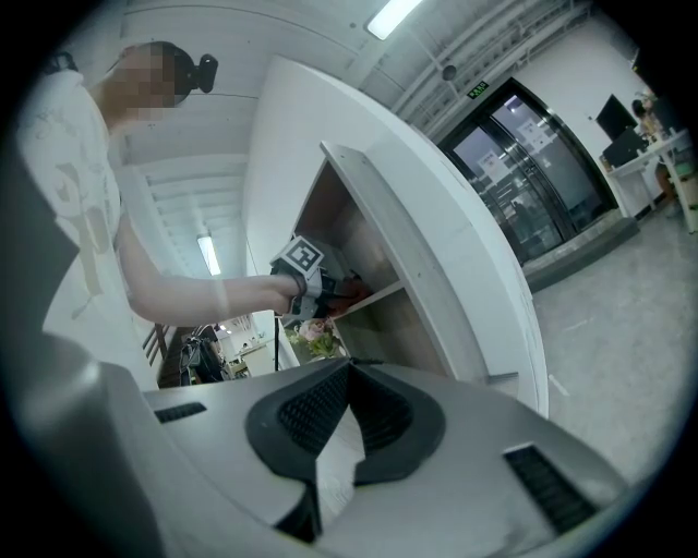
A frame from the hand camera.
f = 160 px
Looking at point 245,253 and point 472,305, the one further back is point 245,253.
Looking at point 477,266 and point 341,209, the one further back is point 341,209.
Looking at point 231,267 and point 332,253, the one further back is point 231,267.
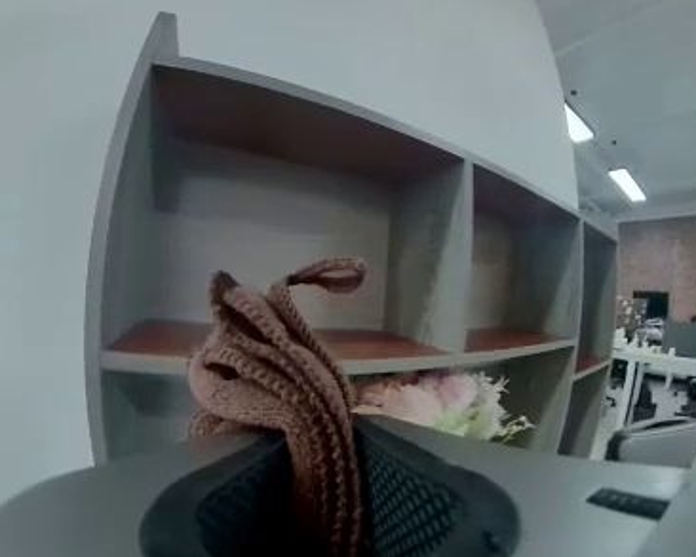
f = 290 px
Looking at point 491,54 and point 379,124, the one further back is point 491,54.
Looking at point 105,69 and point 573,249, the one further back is point 573,249.
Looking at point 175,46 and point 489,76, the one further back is point 489,76.
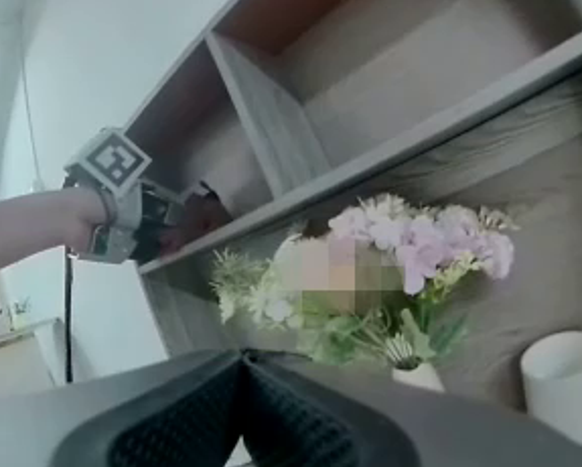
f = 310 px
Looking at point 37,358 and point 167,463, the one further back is point 37,358.
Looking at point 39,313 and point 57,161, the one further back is point 39,313.
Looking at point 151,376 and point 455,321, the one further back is point 455,321.
